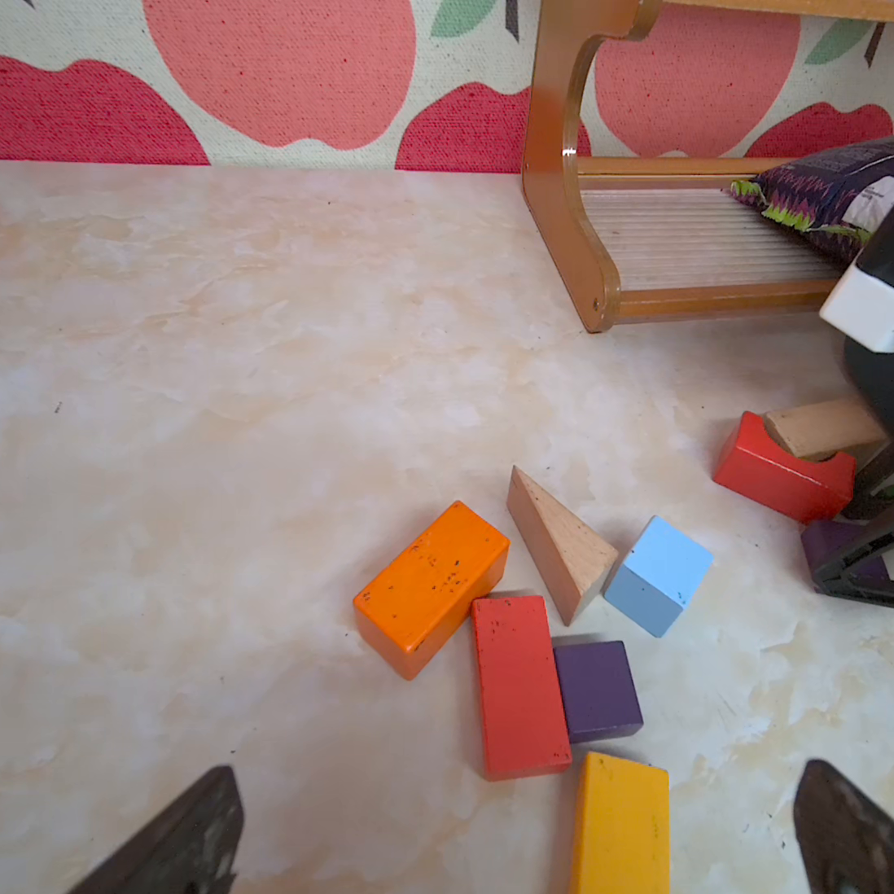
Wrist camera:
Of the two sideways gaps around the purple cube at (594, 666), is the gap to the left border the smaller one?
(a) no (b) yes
a
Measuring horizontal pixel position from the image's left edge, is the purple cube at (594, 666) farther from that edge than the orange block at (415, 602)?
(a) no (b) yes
b
